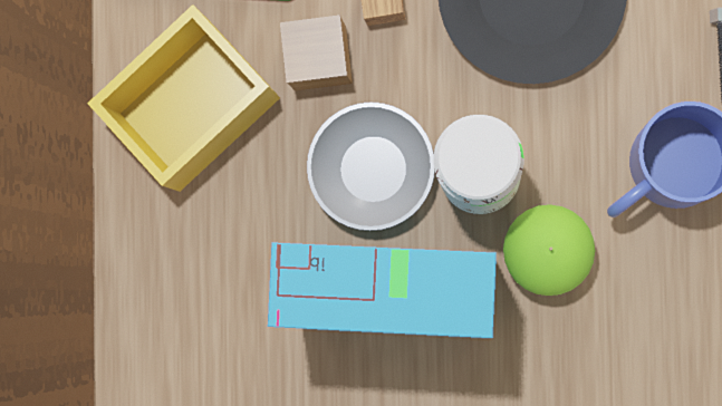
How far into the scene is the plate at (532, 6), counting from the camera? approx. 4.1 ft
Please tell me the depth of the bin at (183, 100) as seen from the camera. approx. 4.1 ft
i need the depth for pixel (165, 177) approx. 3.9 ft
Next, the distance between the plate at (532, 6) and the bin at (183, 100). approx. 1.0 ft
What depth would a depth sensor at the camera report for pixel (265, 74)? approx. 4.1 ft
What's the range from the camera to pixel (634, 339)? approx. 4.0 ft
